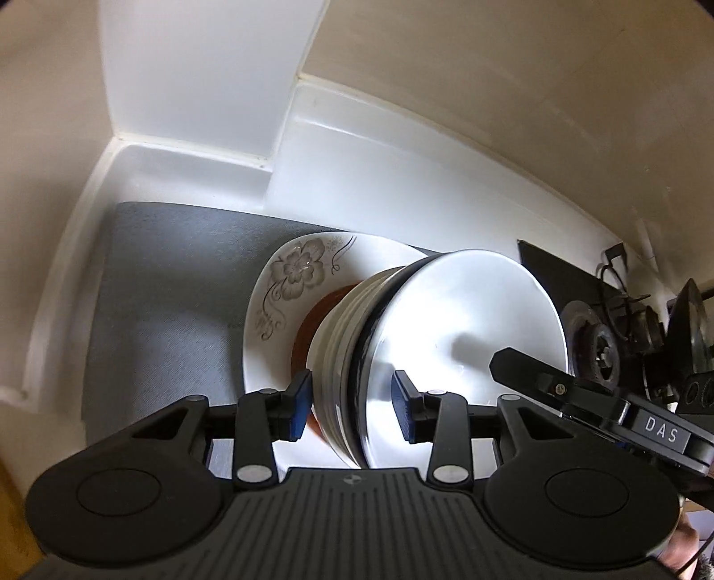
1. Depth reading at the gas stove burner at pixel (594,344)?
408 millimetres
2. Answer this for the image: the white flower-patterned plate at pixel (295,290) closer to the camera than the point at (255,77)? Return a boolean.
False
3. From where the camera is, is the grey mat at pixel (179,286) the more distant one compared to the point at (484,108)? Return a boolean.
False
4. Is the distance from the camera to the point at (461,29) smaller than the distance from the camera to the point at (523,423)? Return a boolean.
False
